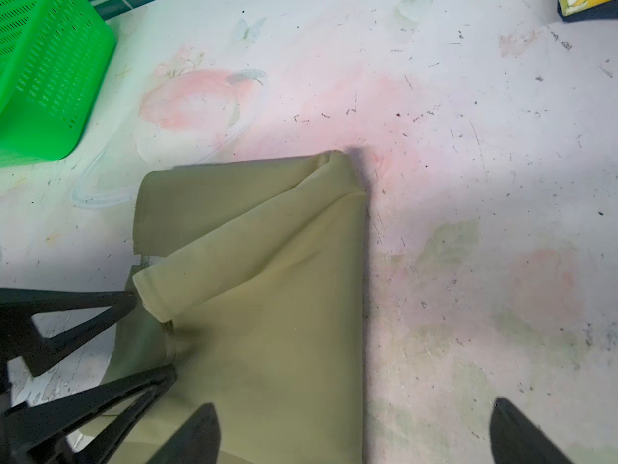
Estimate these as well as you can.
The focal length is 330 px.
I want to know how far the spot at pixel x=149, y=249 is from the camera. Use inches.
13.7

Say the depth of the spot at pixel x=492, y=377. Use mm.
198

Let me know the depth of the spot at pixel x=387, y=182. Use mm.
266

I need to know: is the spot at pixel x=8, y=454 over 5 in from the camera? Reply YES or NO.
YES

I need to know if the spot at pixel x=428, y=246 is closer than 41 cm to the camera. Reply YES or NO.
YES

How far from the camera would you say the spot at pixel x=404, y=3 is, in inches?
12.3

